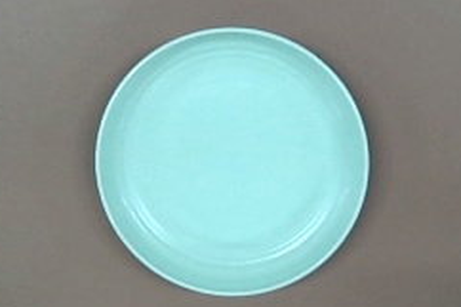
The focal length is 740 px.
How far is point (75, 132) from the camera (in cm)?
56.0
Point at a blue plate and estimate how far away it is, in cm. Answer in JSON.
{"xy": [231, 136], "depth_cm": 55.3}
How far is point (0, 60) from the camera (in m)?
0.552
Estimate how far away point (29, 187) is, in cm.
56.9
